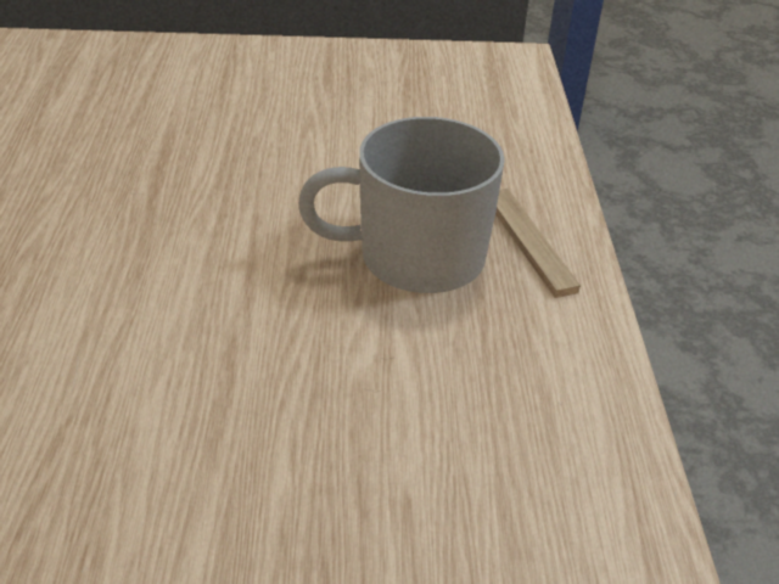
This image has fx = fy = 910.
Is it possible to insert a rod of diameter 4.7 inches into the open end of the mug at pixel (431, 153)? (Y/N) N.
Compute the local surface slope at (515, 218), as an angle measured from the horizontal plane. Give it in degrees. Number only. 1
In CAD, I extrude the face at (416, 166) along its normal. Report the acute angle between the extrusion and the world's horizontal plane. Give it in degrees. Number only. 2
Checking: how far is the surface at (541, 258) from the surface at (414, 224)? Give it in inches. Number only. 4.1
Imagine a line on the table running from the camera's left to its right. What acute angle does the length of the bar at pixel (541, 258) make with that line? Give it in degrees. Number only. 71
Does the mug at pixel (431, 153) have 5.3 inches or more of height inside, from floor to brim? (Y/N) N.
